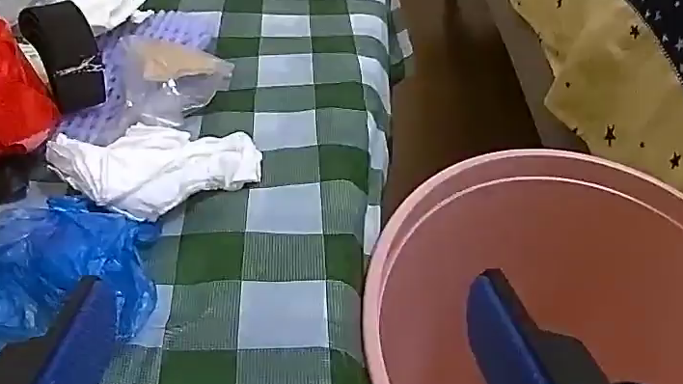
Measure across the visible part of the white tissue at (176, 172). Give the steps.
Real span: about 9.3 cm
Opposite edges: (57, 172), (260, 172)
Span in the image = 260 - 57 = 203 px
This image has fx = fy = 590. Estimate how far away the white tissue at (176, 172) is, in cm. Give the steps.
Depth = focal length * real span / span in the image = 590 * 9.3 / 203 = 27.0 cm
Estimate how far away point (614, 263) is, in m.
0.328
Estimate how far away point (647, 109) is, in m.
0.405
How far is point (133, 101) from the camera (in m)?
0.282
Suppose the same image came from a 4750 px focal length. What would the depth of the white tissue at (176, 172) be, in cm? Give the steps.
Depth = focal length * real span / span in the image = 4750 * 9.3 / 203 = 217.6 cm
